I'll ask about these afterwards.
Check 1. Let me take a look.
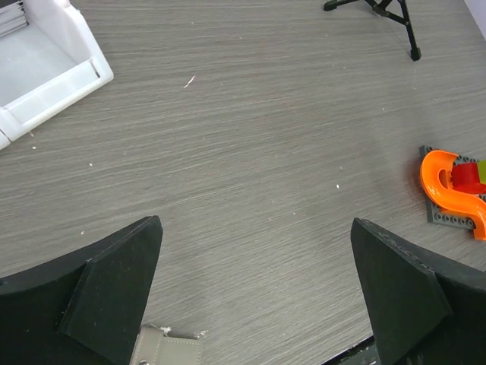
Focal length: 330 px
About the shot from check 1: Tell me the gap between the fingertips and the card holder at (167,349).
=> Approx. 24.2cm.
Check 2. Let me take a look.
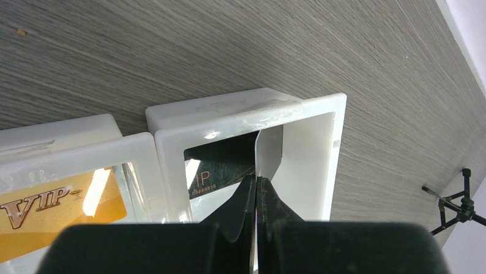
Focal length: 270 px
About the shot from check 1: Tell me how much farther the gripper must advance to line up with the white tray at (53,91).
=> Approx. 19.1cm.
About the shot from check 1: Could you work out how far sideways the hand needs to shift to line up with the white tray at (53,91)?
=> 19.9cm left.
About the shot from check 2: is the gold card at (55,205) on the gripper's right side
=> No.
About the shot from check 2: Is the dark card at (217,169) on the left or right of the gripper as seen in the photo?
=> Left.
